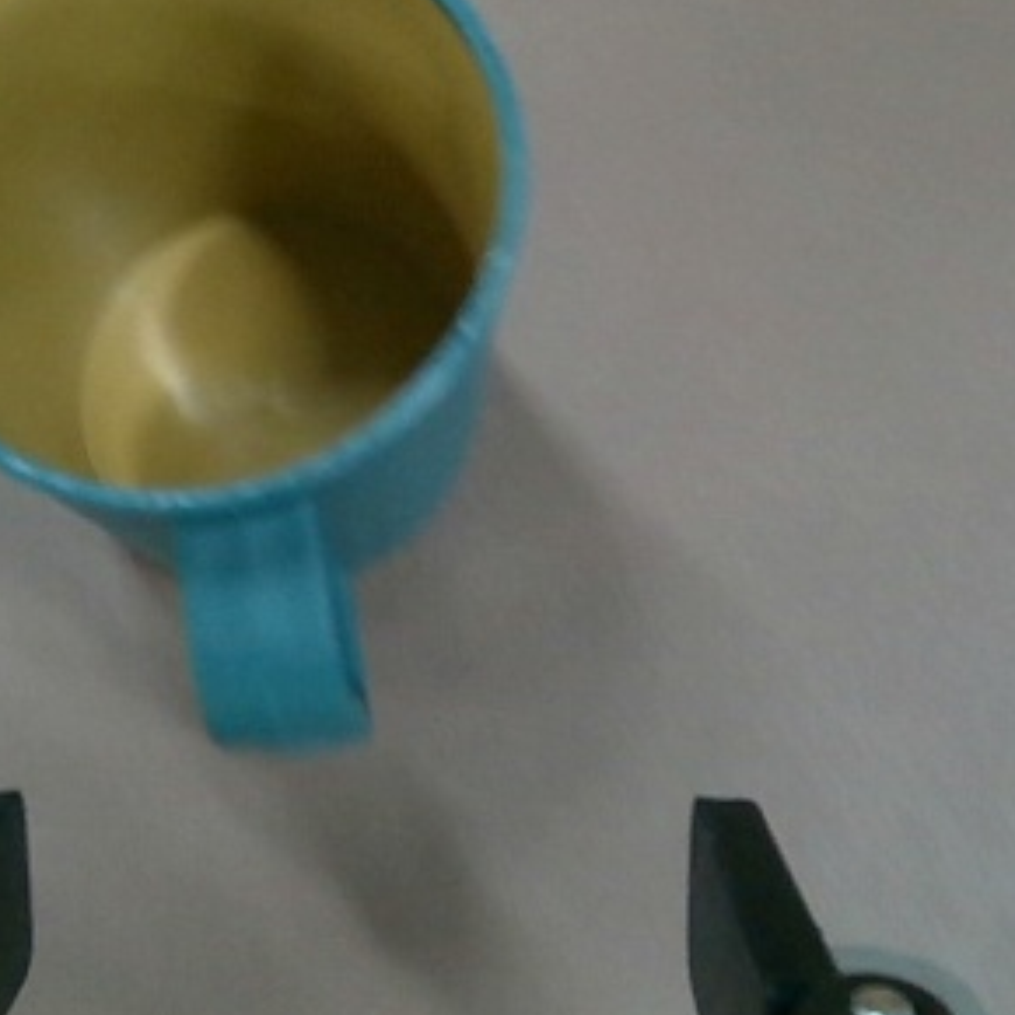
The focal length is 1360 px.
Before the grasp: does the handle @ (x=264, y=586) fit within a 4cm grip aperture? Answer yes or no.
=> yes
Which sits further from the lens, the cup or the handle @ (x=264, y=586)? Reply in plain English.
=> Of the handle @ (x=264, y=586) and the cup, the more remote from the camera is the cup.
